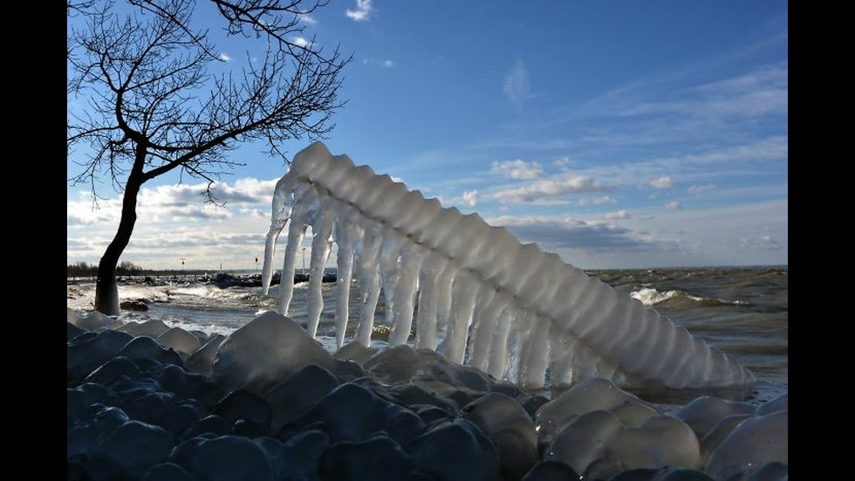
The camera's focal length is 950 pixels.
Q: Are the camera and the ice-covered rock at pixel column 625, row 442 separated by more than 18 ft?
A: no
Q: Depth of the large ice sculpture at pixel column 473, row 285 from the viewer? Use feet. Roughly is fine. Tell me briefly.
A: I'd say 12 ft.
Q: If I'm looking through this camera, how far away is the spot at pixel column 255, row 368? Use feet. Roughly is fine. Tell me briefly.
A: Approximately 10 ft.
